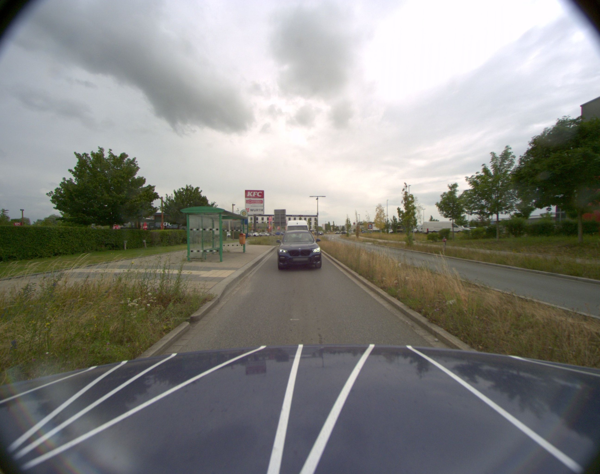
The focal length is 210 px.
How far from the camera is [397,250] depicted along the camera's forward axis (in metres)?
19.1

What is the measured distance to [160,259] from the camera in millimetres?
11066

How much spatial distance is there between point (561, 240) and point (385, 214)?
97.9 feet

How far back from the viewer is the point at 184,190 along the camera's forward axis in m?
23.3

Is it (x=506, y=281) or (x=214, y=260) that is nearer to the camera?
(x=506, y=281)

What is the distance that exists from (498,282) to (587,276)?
3037 millimetres

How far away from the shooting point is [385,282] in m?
5.71

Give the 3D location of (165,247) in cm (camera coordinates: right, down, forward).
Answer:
(-1151, 70, 1788)

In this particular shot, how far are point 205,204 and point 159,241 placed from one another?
23.8 ft

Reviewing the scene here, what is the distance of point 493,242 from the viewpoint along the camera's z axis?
18.4m

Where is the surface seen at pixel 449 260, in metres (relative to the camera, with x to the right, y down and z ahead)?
(8.78, 1.27, 12.44)

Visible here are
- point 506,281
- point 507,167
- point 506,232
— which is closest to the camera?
point 506,281

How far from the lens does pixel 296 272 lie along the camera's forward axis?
349 inches

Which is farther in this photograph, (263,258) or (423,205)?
(423,205)

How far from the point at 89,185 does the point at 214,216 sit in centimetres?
771

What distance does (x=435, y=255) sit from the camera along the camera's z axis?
46.1 ft

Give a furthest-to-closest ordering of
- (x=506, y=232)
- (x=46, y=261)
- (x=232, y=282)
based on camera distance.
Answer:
(x=506, y=232), (x=46, y=261), (x=232, y=282)

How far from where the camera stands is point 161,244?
58.0ft

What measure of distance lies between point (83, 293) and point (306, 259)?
20.6ft

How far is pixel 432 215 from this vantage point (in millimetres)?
69300

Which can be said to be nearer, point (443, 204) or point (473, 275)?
point (473, 275)

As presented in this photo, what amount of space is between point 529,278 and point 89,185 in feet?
71.5

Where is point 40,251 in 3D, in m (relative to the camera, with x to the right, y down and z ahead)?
(-11.56, 0.51, 9.36)
